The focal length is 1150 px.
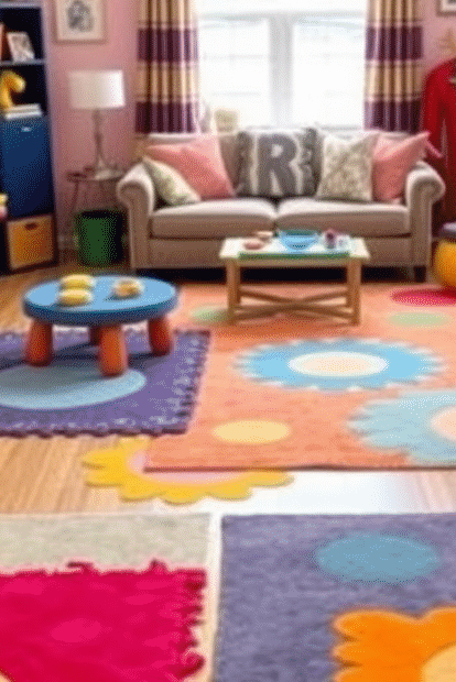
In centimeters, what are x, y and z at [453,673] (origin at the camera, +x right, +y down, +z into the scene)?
(52, 76, 264)

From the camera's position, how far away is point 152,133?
278 inches

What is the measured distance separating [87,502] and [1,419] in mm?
853

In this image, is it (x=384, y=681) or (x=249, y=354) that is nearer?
(x=384, y=681)

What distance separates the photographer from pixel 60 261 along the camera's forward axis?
716cm

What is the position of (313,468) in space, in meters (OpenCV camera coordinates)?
(0.29, 0.42, 3.85)

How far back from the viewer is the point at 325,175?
21.7ft

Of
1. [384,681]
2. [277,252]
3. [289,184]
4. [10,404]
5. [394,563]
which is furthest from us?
[289,184]

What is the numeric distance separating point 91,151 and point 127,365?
2.68m

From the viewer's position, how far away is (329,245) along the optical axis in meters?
5.61

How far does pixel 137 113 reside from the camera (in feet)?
23.4

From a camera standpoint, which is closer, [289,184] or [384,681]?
[384,681]

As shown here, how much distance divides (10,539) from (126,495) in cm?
44

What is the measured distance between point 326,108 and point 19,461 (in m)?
4.00

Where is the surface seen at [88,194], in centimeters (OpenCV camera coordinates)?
(-87, -93, 725)

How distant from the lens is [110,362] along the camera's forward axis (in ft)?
15.9

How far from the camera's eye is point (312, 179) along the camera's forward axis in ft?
22.2

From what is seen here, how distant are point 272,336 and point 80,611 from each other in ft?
8.54

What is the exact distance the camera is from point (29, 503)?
3.67 m

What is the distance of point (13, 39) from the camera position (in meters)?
6.71

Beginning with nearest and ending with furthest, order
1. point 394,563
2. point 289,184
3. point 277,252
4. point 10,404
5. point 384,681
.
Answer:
point 384,681 → point 394,563 → point 10,404 → point 277,252 → point 289,184

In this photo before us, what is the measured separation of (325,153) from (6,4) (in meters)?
2.01

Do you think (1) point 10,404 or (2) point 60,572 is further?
(1) point 10,404
